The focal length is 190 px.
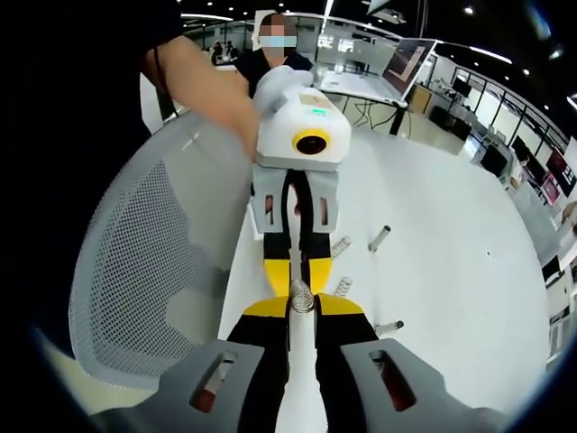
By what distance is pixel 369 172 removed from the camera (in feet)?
1.40

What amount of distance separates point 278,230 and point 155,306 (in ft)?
0.55

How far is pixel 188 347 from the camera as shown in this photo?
0.17 m

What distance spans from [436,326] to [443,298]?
5.5cm

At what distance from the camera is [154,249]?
17.0cm

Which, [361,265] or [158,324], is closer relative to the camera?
[158,324]

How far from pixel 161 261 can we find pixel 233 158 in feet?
0.78

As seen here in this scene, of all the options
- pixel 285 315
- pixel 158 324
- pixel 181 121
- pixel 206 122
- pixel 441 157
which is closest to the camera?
pixel 285 315

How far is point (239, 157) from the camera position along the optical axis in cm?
36.3

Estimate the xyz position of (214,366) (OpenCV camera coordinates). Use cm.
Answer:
(-2.7, 5.1, 4.4)

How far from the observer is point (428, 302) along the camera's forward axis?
23.3cm

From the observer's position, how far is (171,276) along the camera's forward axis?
0.609 ft

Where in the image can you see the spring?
[299,297]

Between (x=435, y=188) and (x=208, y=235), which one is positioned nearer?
(x=208, y=235)

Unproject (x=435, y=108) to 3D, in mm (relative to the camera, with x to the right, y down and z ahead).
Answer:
(3550, -2674, 3391)

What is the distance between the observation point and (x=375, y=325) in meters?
0.21

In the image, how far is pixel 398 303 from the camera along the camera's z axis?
23.5 cm

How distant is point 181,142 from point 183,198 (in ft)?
0.27
